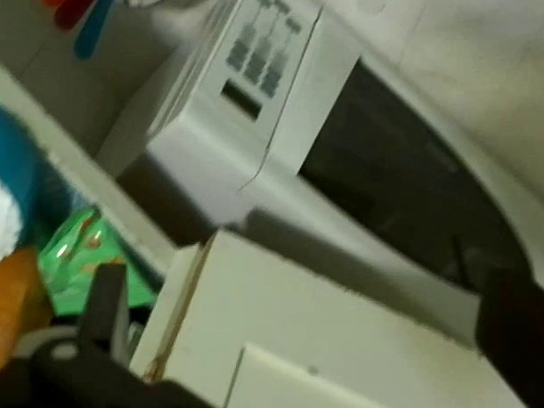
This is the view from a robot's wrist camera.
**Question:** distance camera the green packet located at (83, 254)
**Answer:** 40.7 cm

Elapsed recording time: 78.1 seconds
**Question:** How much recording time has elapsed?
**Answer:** The elapsed recording time is 78.1 seconds.

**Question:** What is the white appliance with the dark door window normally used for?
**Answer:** It is normally used for heating or cooking food.

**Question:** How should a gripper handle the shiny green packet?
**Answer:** Grip it gently so that it doesn't tear or get crushed.

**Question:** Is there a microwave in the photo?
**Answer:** Yes, there is.

